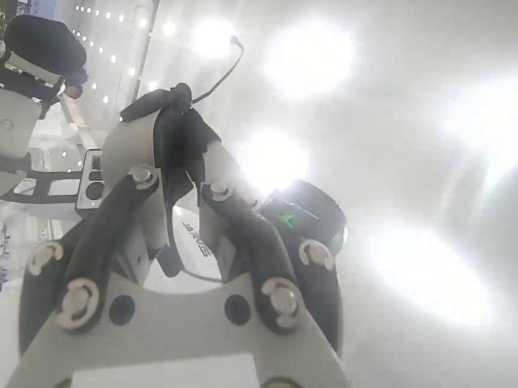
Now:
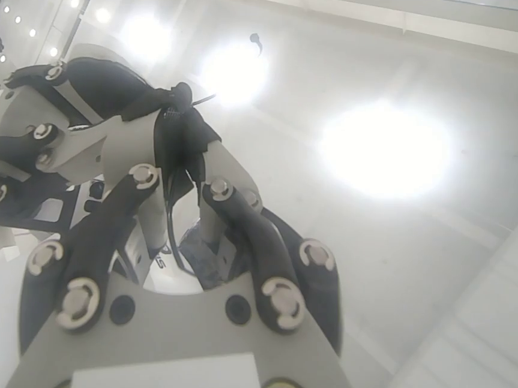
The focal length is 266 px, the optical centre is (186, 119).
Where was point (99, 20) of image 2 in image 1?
[167, 34]
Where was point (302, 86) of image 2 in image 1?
[398, 53]
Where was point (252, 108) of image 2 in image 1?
[338, 90]
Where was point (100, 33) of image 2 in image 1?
[169, 45]
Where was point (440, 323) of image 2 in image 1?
out of view
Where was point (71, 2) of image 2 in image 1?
[140, 23]
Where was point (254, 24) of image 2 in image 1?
out of view
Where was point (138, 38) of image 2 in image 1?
[203, 42]
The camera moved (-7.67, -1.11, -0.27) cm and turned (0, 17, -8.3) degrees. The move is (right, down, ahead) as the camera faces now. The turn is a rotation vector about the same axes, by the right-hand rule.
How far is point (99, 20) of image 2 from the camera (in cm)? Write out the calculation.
Match in image 1: (167, 34)
Lens distortion: small
With the camera's turn undone = (167, 34) rotated by (0, -17, 8.3) degrees = (98, 21)
Disparity in x = 98 − 99 = -1 px, too small to triangulate
Depth ≈ 619.3 cm
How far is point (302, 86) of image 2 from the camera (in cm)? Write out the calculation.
Match in image 1: (398, 53)
Lens distortion: small
With the camera's turn undone = (398, 53) rotated by (0, -17, 8.3) degrees = (297, 85)
Disparity in x = 297 − 302 = -5 px, too small to triangulate
Depth ≈ 398.8 cm
